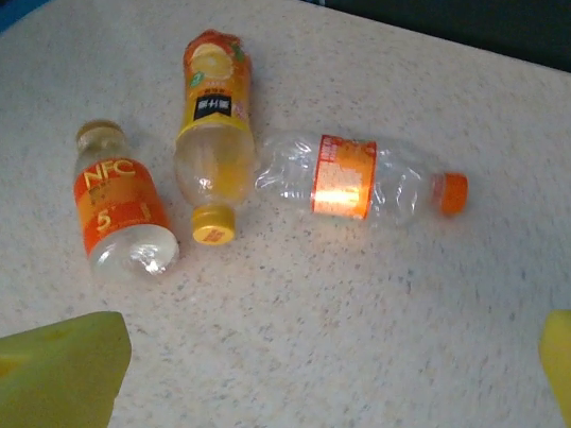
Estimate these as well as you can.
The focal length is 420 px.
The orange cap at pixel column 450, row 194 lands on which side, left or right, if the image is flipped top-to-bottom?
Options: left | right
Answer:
right
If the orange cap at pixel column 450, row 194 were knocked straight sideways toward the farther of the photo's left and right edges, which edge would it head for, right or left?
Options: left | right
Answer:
left
